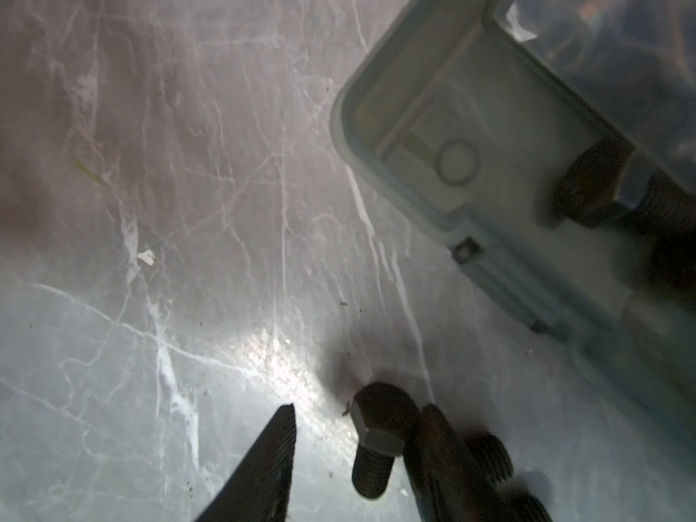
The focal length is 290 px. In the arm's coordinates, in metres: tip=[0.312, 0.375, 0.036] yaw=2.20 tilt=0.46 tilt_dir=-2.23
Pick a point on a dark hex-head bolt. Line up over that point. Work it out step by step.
Dark hex-head bolt: at (380, 425)
Where the gripper would land: (355, 414)
Error right in the picture ≈ 0.008 m
Error up in the picture ≈ -0.001 m
Picture right, in the arm's axes = (cos(yaw), sin(yaw)) = (cos(2.20), sin(2.20)) = (-0.589, 0.808)
Picture up, in the arm's axes = (-sin(yaw), cos(yaw)) = (-0.808, -0.589)
Move = error right · picture right + error up · picture up = 0.008 · (-0.589, 0.808) + (-0.001) · (-0.808, -0.589) = (-0.004, 0.007) m
Target = tip + move = (0.312, 0.375) + (-0.004, 0.007) = (0.308, 0.382) m
Length of the move = √((-0.004)² + 0.007²) = 0.008 m
Lined up before moving (within 0.02 m)? 0.008 < 0.02, so yes
